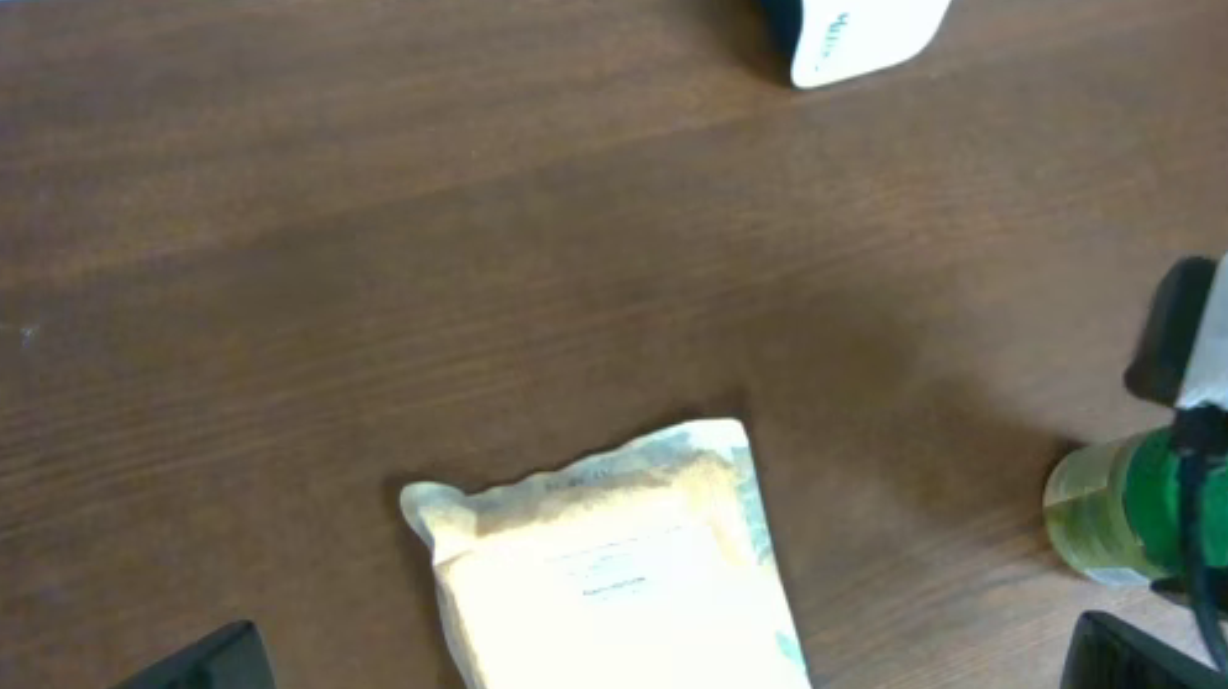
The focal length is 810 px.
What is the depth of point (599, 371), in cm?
37.2
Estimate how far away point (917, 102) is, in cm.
44.1
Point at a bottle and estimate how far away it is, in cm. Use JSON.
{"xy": [1113, 477], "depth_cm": 33.6}
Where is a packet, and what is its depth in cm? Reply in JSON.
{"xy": [618, 633], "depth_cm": 32.2}
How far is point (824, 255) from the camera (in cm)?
40.7
